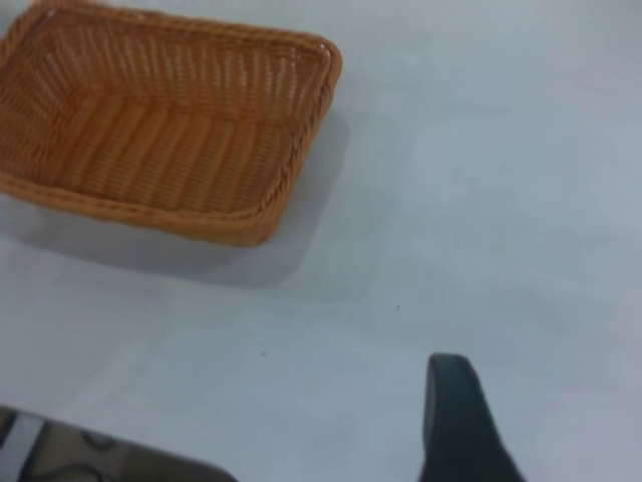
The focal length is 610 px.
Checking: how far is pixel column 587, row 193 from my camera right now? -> 52 cm
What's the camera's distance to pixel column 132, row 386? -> 46 cm
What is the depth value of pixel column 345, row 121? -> 58 cm
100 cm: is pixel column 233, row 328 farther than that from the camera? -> no
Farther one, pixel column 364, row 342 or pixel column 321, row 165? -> pixel column 321, row 165
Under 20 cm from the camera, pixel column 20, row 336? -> no
